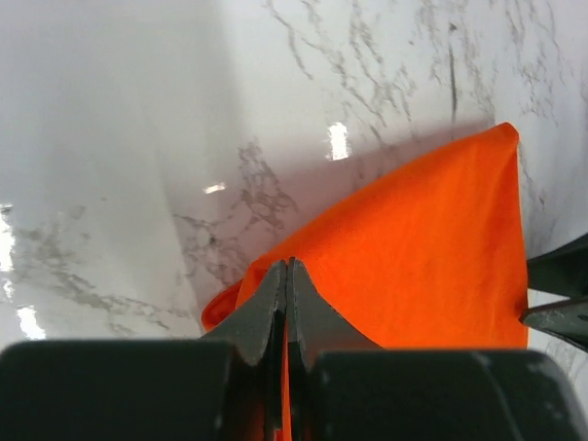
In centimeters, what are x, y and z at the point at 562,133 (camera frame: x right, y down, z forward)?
(23.3, -7.6, 34.8)

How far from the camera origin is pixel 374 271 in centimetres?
23.8

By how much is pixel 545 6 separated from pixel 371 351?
14.47 inches

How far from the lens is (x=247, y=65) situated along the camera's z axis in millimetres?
199

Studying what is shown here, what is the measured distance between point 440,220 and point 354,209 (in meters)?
0.071

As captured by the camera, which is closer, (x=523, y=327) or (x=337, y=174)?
(x=337, y=174)

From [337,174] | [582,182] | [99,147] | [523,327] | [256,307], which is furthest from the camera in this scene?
[582,182]

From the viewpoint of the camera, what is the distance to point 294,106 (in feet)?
0.711

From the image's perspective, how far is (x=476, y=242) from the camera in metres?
0.285

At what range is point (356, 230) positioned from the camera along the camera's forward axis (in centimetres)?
22.4

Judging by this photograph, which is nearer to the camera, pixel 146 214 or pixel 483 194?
pixel 146 214

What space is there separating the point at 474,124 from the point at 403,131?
0.069m

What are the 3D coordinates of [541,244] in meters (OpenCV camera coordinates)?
(0.226, 0.022, 0.368)

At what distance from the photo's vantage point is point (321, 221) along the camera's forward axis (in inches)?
8.75

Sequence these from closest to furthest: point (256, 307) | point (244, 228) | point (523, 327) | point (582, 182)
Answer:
point (256, 307), point (244, 228), point (523, 327), point (582, 182)

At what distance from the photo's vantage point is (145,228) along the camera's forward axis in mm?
191

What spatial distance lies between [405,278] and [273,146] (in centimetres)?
11.7

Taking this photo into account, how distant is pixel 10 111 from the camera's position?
156 mm

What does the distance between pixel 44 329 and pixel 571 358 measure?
1.679ft

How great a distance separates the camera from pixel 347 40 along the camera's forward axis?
224 mm

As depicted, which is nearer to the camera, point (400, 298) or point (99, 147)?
point (99, 147)

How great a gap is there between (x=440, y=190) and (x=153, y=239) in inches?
6.90

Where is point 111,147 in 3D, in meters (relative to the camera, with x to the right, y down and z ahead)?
(-0.081, -0.032, 0.176)
